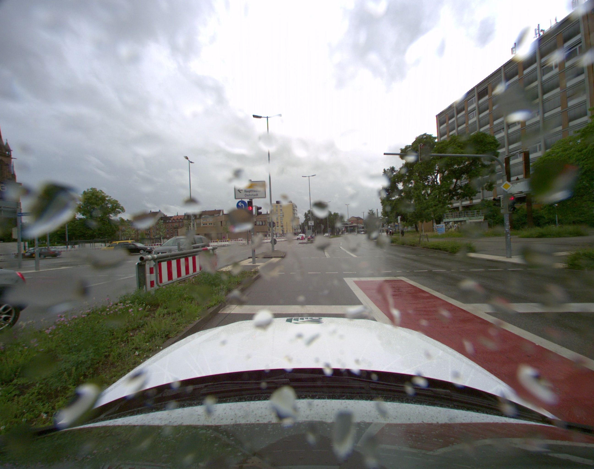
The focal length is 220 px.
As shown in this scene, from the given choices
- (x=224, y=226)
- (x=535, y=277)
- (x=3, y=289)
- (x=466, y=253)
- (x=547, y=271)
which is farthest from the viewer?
(x=224, y=226)

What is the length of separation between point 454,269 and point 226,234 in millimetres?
55177

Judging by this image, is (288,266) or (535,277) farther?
(288,266)

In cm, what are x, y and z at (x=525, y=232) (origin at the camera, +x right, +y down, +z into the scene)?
(2203, -4, 2183)

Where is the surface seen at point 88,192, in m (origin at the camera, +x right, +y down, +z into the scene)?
(-69.76, -13.05, 72.91)

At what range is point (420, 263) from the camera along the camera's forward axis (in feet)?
35.7

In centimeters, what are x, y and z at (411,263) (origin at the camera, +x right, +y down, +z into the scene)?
(530, 144, 1063)

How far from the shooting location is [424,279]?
7.10 metres

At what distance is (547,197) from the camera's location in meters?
13.1

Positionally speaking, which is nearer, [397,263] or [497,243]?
[397,263]

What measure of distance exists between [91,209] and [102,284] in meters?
91.5

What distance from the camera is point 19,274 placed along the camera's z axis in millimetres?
3924

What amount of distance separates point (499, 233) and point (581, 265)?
79.6 feet

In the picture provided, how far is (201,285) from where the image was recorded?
6.40m

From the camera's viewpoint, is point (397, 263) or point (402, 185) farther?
point (402, 185)

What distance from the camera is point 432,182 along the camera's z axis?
4177 cm

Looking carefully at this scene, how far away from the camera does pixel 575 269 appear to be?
7.73 m

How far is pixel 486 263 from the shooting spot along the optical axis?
10.0 meters

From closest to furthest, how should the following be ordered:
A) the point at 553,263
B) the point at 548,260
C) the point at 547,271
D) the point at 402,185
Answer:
1. the point at 547,271
2. the point at 553,263
3. the point at 548,260
4. the point at 402,185

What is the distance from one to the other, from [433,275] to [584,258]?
5320mm

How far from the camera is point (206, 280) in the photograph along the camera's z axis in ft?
22.1

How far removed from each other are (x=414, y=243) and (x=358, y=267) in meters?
14.1

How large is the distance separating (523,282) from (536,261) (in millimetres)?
5492
